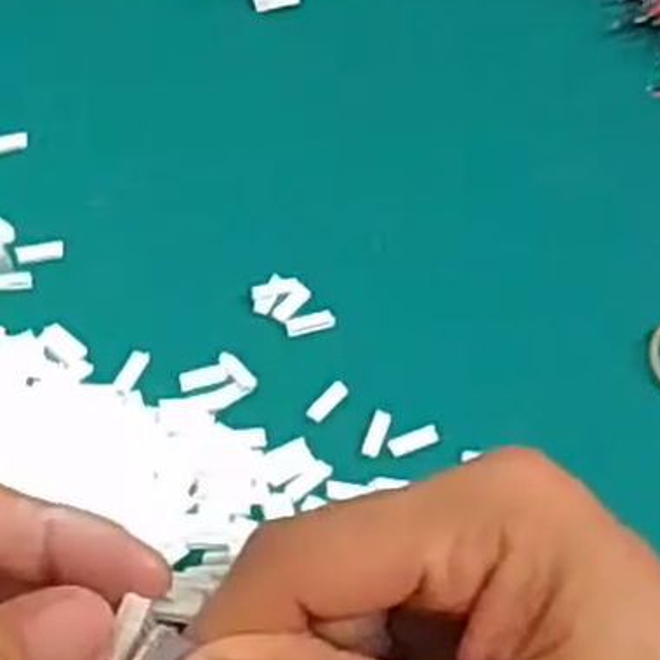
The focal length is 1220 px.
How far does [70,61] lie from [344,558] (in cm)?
25.5

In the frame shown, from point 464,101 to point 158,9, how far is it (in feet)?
0.370

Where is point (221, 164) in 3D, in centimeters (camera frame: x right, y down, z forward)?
(-3.5, -5.4, 39.3)

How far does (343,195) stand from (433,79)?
6.5cm

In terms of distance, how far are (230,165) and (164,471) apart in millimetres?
118

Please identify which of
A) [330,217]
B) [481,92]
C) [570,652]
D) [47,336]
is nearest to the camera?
[570,652]

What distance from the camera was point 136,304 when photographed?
1.158ft

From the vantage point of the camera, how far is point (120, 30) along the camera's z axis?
42.3cm

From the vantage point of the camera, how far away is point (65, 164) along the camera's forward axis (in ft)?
1.263

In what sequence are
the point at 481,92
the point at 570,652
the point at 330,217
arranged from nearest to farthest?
the point at 570,652, the point at 330,217, the point at 481,92

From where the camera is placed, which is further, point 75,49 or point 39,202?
point 75,49

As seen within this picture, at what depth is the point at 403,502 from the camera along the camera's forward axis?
0.702 ft

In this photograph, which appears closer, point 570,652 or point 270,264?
point 570,652

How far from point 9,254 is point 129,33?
110 millimetres

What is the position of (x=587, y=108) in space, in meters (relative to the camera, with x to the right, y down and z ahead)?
(0.085, -0.074, 0.422)

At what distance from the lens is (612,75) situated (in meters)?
0.430

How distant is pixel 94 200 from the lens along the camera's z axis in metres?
0.377

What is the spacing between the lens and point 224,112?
16.04 inches

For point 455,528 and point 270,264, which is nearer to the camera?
point 455,528

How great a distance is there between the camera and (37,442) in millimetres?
312

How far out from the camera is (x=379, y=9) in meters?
0.436

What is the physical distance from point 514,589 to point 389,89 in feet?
0.795

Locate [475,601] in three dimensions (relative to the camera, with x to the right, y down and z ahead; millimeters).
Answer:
(25, 47, 216)
